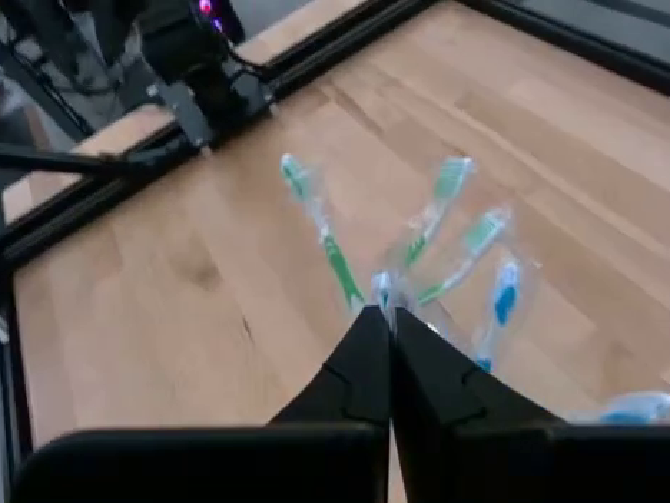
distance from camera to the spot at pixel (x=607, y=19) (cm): 182
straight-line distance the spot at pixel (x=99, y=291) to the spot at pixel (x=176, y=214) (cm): 13
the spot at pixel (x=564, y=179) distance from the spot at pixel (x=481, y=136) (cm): 10
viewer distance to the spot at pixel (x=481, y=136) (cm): 50
